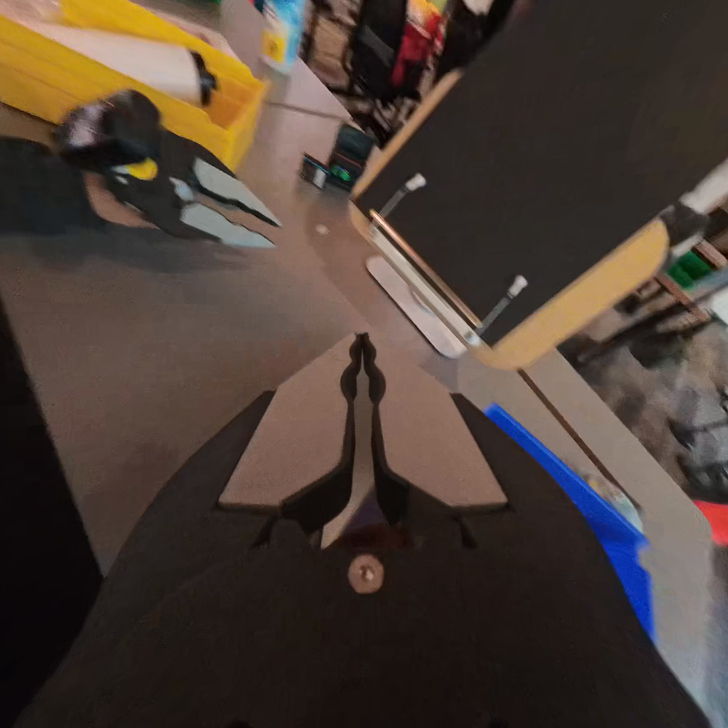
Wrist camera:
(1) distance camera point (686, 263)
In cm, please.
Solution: I'd say 176.8 cm.
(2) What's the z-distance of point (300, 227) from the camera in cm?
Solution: That's 50.2 cm.
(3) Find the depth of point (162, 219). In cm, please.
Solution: Somewhere near 29.8 cm.
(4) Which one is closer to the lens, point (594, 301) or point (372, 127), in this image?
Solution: I'd say point (594, 301).
